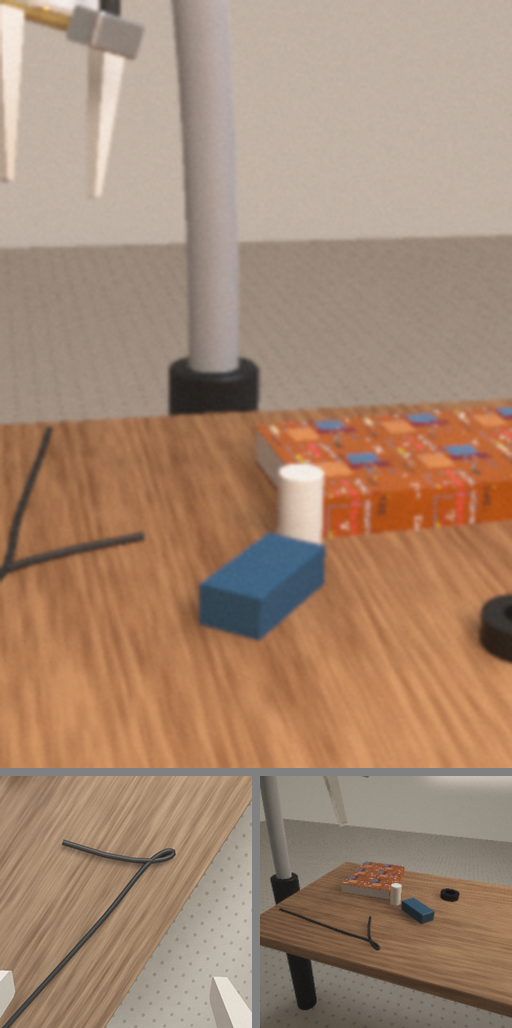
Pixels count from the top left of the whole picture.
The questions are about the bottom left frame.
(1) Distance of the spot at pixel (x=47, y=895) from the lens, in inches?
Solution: 12.9 in
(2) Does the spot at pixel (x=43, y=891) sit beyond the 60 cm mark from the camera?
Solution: no
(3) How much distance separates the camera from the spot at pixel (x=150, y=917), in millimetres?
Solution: 354 mm
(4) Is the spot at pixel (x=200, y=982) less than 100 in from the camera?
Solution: yes
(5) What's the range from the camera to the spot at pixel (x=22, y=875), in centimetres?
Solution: 32.1 cm
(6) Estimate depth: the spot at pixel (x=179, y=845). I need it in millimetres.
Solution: 347 mm
